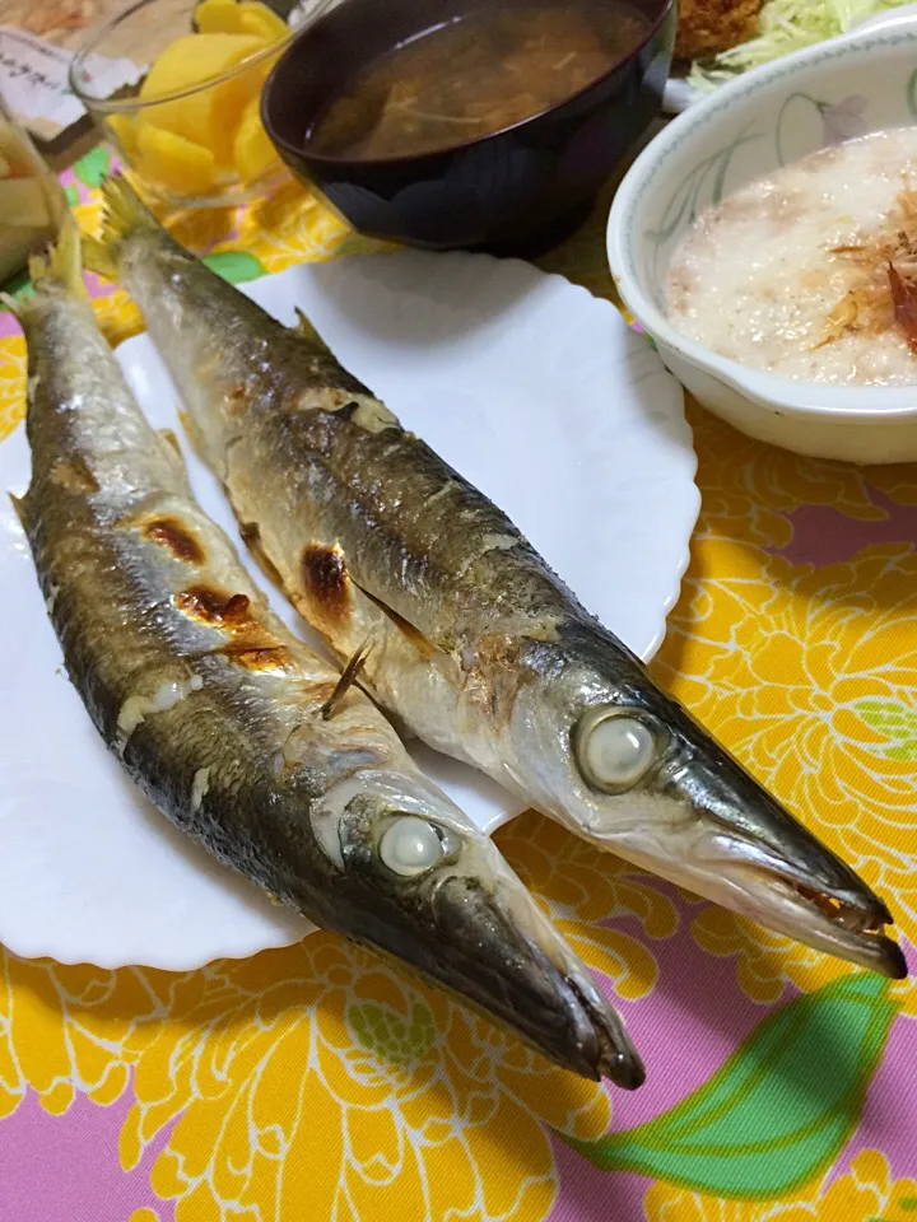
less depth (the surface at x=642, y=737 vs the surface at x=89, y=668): surface at x=642, y=737
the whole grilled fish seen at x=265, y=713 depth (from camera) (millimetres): 325
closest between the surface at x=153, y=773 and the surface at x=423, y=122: surface at x=153, y=773
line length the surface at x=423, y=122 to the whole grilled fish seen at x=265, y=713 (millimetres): 206
